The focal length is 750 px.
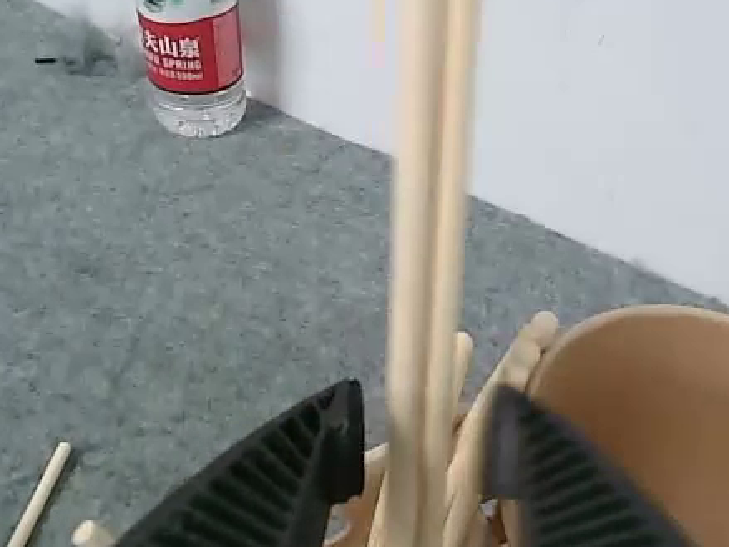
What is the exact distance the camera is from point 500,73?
42.9 cm

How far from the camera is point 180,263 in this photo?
1.438 ft

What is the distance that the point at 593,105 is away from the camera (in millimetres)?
407

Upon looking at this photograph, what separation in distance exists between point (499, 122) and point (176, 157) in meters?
0.213

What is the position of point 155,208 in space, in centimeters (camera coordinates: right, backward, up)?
(-12.8, -46.9, 4.0)

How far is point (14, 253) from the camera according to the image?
0.444 m

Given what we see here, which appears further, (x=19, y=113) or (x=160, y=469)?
(x=19, y=113)

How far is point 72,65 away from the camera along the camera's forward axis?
22.66 inches

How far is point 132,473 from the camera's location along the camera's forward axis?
352 millimetres

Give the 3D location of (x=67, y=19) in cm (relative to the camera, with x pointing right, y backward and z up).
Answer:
(-24.3, -62.7, 20.8)

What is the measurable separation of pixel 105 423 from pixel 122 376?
0.026 meters

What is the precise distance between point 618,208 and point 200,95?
274mm

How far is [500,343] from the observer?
40.3 cm

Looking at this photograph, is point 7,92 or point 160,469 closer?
point 160,469

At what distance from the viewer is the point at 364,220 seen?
1.519 ft

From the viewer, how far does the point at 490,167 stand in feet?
1.538

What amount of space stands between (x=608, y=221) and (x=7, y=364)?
33.7 cm

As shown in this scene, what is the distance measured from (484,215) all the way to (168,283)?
0.195 m

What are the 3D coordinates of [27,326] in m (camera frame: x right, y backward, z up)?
(-0.177, -0.408, -0.028)

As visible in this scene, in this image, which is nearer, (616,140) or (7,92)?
(616,140)

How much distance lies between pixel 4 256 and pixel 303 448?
0.383m
